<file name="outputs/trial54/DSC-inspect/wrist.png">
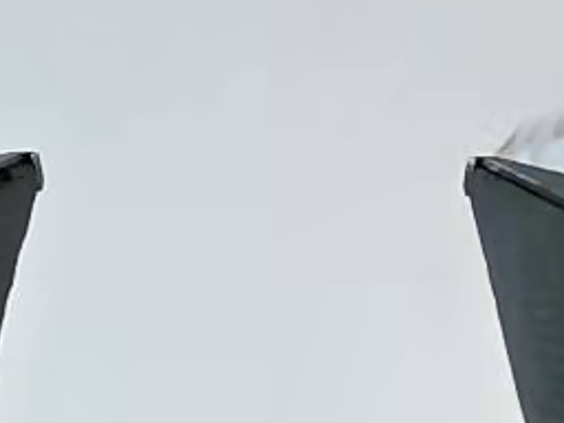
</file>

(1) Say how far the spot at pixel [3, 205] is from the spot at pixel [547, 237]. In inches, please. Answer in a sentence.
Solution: The estimated distance from the spot at pixel [547, 237] to the spot at pixel [3, 205] is 2.7 inches.
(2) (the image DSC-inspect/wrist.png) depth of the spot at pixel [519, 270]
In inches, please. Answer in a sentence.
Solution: The scene depth at the spot at pixel [519, 270] is 3.4 inches.
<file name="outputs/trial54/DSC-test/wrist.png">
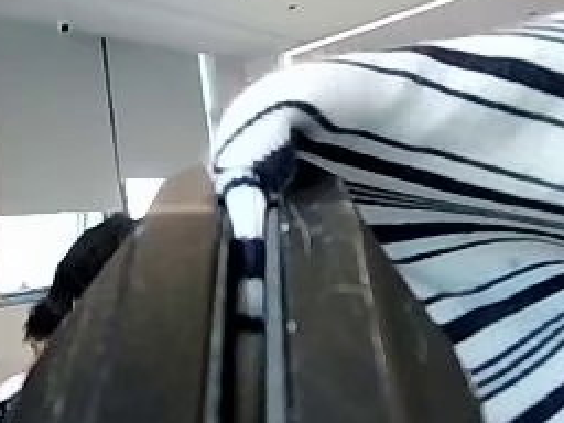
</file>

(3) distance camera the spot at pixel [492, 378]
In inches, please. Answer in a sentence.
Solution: Judging by eye, the spot at pixel [492, 378] is 4.5 inches from the camera.
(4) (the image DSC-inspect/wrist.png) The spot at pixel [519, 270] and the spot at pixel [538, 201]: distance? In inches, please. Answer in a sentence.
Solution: The direct distance between the spot at pixel [519, 270] and the spot at pixel [538, 201] works out to 0.5 inches.
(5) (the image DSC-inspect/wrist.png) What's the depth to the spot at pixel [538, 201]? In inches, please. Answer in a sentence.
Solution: Looking through the camera, the spot at pixel [538, 201] is about 3.1 inches away.
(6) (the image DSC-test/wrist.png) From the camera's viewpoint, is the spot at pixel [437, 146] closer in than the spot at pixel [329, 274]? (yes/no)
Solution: no
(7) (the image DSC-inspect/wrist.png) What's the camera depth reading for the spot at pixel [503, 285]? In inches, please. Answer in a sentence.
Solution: Along the camera's viewing axis, the spot at pixel [503, 285] is 3.6 inches out.
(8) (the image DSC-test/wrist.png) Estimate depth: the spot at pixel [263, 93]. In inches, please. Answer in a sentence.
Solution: Measured from the camera, the spot at pixel [263, 93] is 3.4 inches away.
